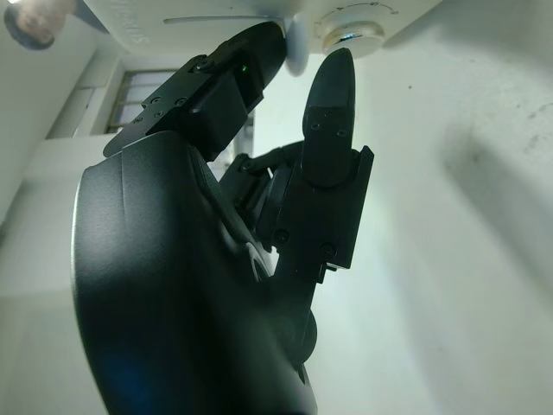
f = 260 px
Input: Could you figure out which of point x=101, y=66 and point x=51, y=152 is farther away?
Output: point x=101, y=66
Input: what is distance of point x=83, y=110 to the camera
[m] Number only.
Output: 2.08
Input: In this image, which is closer: point x=15, y=220 or point x=46, y=380?
Output: point x=46, y=380
Input: Point x=103, y=61 is how far from the camera? [m] Number only.
Output: 2.38
Input: Distance of point x=47, y=154 from the lens? [m] Number only.
Output: 1.77
